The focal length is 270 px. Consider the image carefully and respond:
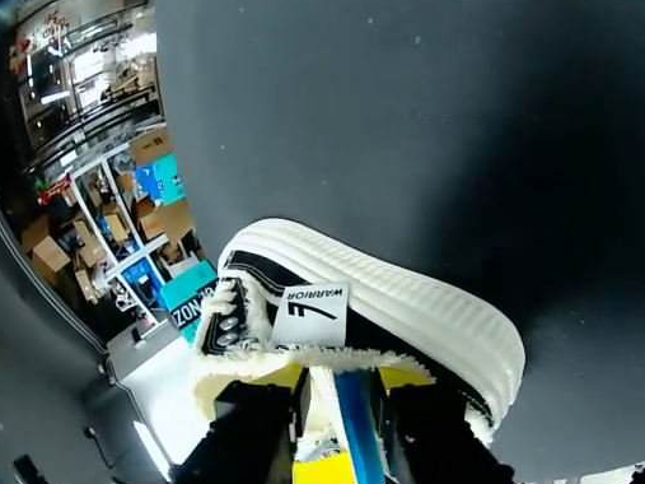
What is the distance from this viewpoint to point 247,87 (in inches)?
6.05

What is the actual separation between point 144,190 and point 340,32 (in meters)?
1.750

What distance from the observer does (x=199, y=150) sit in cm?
29.2

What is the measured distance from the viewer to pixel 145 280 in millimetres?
2756

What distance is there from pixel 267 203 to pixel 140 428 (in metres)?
3.773

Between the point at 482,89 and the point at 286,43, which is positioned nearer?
the point at 482,89

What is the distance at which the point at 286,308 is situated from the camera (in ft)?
0.464

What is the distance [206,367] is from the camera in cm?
11.8

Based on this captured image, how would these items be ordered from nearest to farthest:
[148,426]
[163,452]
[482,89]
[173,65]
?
[482,89] < [173,65] < [163,452] < [148,426]

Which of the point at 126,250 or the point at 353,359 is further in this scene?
the point at 126,250

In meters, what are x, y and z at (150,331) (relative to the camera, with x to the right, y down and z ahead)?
(-2.428, 1.210, 3.033)

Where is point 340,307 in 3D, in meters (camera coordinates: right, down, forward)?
(0.009, 0.032, 0.128)

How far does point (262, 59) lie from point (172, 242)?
5.178 ft

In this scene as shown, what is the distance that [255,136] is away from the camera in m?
0.176

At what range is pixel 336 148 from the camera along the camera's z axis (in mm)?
125

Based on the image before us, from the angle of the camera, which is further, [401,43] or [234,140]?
[234,140]

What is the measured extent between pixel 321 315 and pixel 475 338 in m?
0.074

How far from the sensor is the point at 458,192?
0.088 meters

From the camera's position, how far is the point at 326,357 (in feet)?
0.361

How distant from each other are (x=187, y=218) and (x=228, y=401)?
169.8cm

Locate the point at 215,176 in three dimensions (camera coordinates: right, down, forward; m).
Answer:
(-0.123, -0.076, 0.284)

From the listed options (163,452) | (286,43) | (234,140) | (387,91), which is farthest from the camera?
(163,452)

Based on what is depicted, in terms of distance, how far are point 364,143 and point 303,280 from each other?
0.083m
